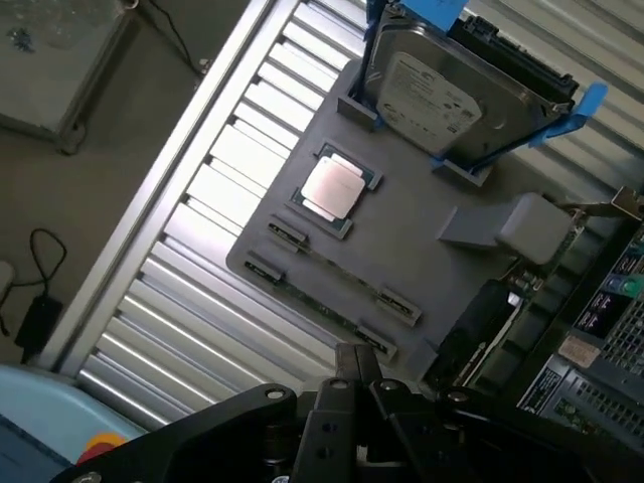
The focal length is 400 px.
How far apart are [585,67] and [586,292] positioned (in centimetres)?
18.9

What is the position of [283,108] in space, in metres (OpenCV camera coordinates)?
(-0.032, -0.118, 0.339)

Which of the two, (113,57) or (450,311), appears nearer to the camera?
(450,311)

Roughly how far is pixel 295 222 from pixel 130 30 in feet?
3.792

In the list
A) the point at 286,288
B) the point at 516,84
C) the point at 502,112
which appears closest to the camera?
the point at 516,84

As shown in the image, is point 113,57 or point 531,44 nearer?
point 531,44

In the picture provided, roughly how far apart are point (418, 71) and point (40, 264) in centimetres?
134.9

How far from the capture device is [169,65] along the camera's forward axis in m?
1.153

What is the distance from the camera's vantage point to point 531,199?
195 millimetres

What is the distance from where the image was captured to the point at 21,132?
98.4 centimetres

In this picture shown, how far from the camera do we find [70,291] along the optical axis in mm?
1204

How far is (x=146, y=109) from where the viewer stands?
1.162 m

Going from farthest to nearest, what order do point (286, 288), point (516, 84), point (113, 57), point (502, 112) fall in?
point (113, 57) > point (286, 288) > point (502, 112) > point (516, 84)

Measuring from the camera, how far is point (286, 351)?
347 mm

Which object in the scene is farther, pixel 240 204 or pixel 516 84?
pixel 240 204

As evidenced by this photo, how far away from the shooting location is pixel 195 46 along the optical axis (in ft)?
3.723

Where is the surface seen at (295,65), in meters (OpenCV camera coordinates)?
(-0.022, -0.154, 0.337)

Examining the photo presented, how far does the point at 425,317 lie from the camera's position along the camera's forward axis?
0.335m

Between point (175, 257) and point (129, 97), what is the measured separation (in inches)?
40.53

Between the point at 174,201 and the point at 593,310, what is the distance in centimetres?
35.6

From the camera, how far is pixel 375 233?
33.3 cm

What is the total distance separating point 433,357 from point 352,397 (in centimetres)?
22.0

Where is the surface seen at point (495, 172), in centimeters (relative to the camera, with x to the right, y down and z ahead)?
(14.6, -6.2, 33.0)
